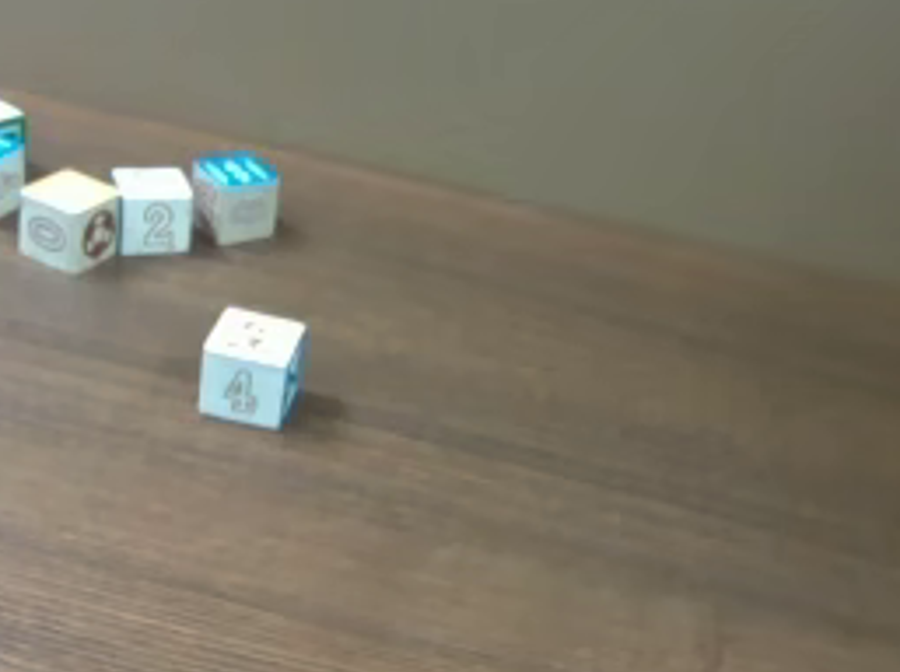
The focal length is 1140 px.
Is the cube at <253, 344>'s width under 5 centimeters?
Yes

